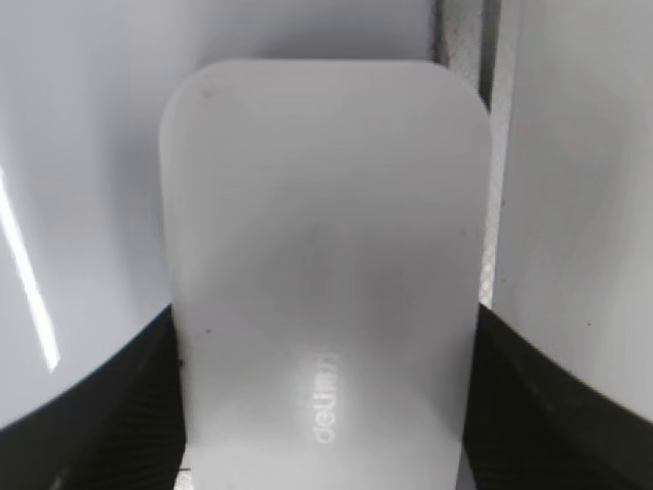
How far away from the viewer does point (289, 29) sit (cm)? Just the number.

11.6

Let me know the depth of the white eraser at (323, 225). (in cm) Just the number. Answer N/A if you can't see it.

9.2

What's the z-distance of point (424, 204) from the camera (cm)? Just the number.

9.2

